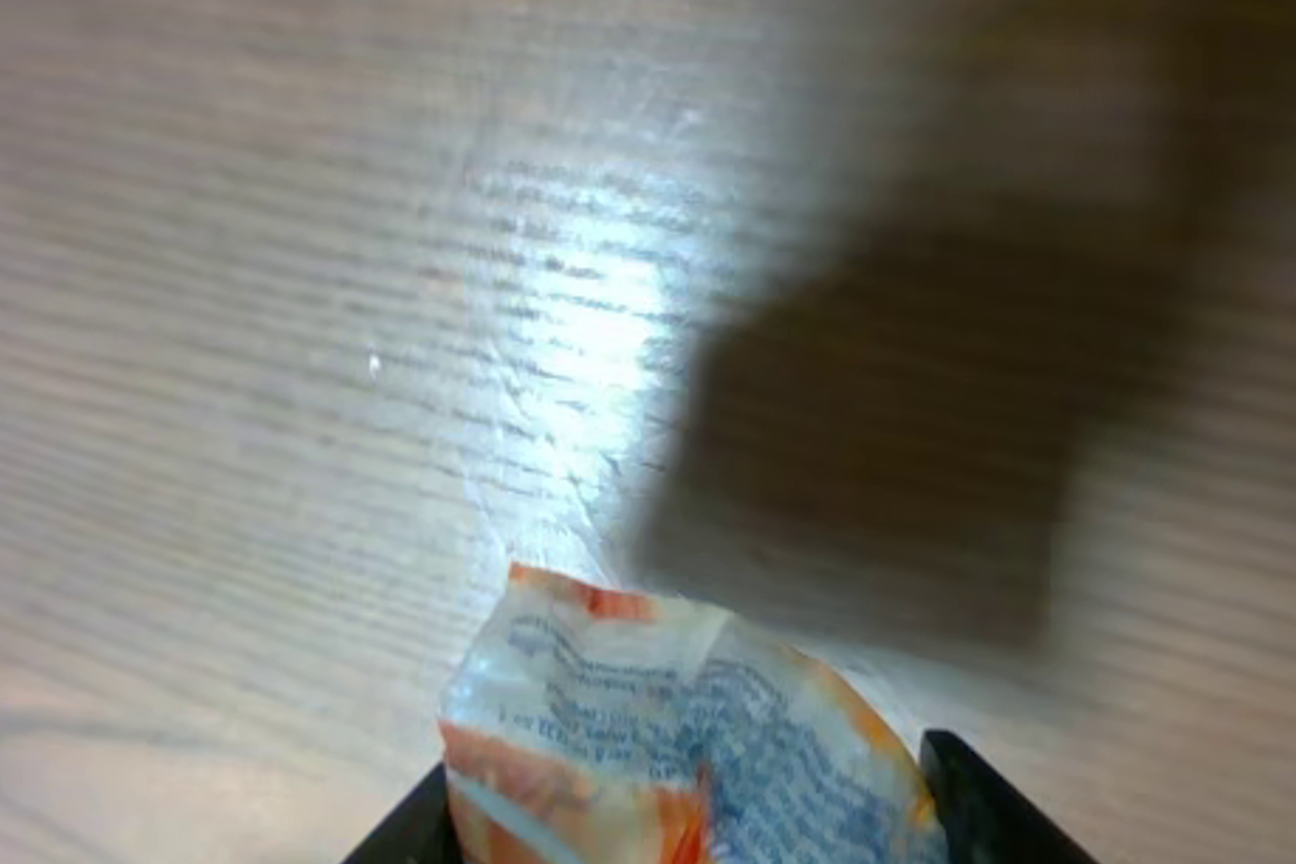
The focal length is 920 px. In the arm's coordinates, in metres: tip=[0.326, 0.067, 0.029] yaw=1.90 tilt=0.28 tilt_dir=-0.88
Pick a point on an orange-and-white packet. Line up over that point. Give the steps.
Orange-and-white packet: at (698, 828)
Spot straight below the gripper: (756, 593)
Error right in the image: about 0.005 m (measured parallel to the ground, though from here the point appears left of the landing spot)
Error up in the image: about 0.018 m (measured parallel to the ground, though from here the point appears below the landing spot)
Image right, in the arm's axes = (cos(yaw), sin(yaw)) = (cos(1.90), sin(1.90)) = (-0.323, 0.946)
Image up, in the arm's axes = (-sin(yaw), cos(yaw)) = (-0.946, -0.323)
Move = error right * image right + error up * image up = 0.005 * (-0.323, 0.946) + 0.018 * (-0.946, -0.323) = (-0.019, -0.001) m
New position = tip + move = (0.326, 0.067) + (-0.019, -0.001) = (0.307, 0.066) m
Distance to move = sqrt((-0.019)^2 + (-0.001)^2) = 0.019 m
Lined up before moving (within 0.02 m)? 0.019 < 0.02, so yes
